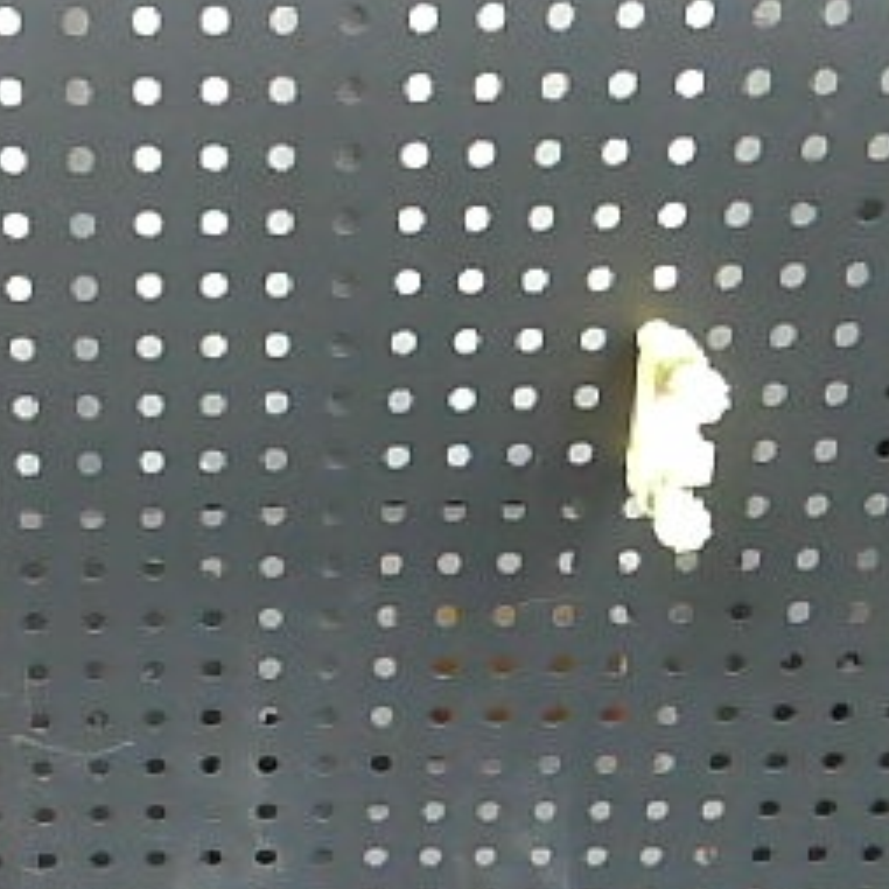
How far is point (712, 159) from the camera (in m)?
0.41
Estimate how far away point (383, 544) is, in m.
0.46
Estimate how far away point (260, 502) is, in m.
0.45
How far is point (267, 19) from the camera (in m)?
0.39
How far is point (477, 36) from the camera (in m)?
0.40
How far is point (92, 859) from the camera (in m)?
0.50
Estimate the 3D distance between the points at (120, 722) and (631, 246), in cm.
18.5
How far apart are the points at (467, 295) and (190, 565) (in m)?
0.10
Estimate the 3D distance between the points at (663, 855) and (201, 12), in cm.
27.1
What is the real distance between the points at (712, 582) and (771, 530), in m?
0.02
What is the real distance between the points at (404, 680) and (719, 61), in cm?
17.8
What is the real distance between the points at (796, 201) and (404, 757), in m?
0.18
